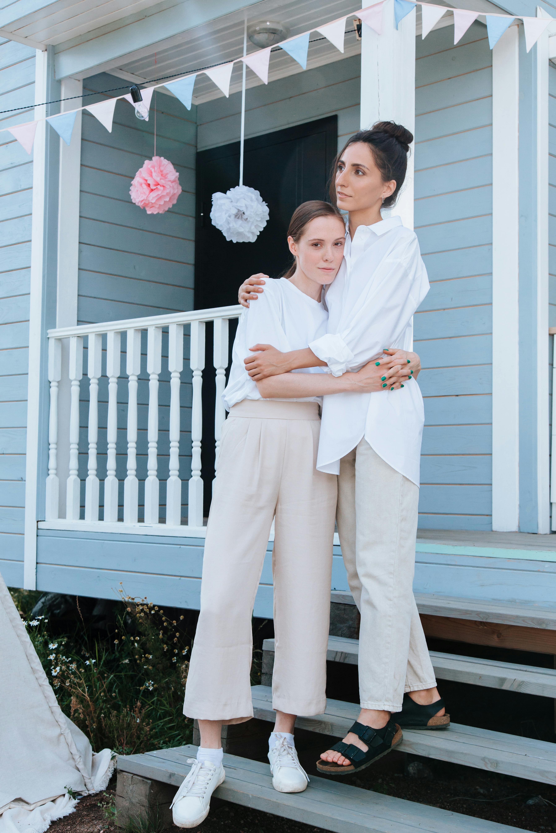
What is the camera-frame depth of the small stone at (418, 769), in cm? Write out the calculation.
Edges: (404, 773), (432, 772)
Physical size across the line of sight ≈ 10.5 cm
Size in pixels = sqrt((432 - 404)^2 + (773 - 772)^2) = 28 px
Focal length ≈ 790 px
Distance from the camera = focal length * physical size / size in pixels = 790 * 10.5 / 28 = 296.2 cm
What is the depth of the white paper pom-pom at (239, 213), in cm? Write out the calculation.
Edges: (210, 213), (268, 213)
Physical size across the line of sight ≈ 26.1 cm
Size in pixels = 268 - 210 = 58 px
Distance from the camera = focal length * physical size / size in pixels = 790 * 26.1 / 58 = 355.5 cm
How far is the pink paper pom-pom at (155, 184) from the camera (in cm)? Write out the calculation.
Edges: (169, 161), (138, 205)
Physical size across the line of sight ≈ 27.2 cm
Size in pixels = sqrt((169 - 138)^2 + (205 - 161)^2) = 54 px
Distance from the camera = focal length * physical size / size in pixels = 790 * 27.2 / 54 = 397.9 cm
